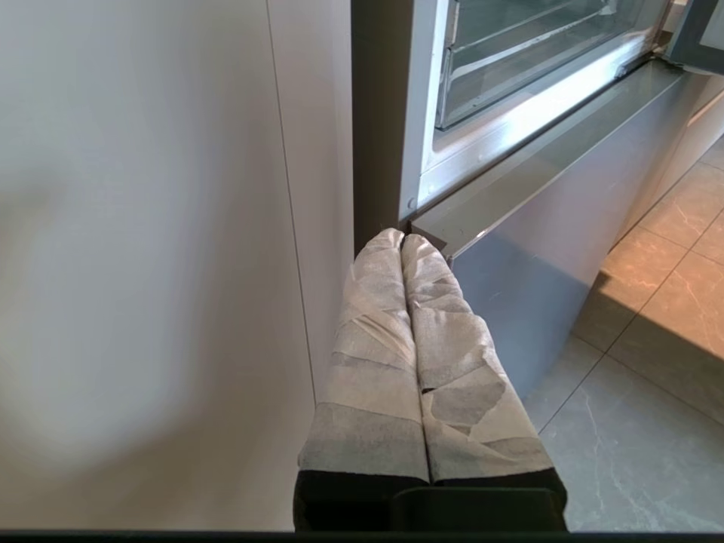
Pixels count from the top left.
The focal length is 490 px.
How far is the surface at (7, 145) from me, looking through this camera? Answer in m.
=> 0.213 meters
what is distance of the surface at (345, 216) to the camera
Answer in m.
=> 0.428 meters
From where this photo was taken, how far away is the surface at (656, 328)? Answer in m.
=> 1.394 meters
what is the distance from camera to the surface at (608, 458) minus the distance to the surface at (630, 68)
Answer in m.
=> 0.417 meters
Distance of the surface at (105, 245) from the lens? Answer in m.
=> 0.272 meters
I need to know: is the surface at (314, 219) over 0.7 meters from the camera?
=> no
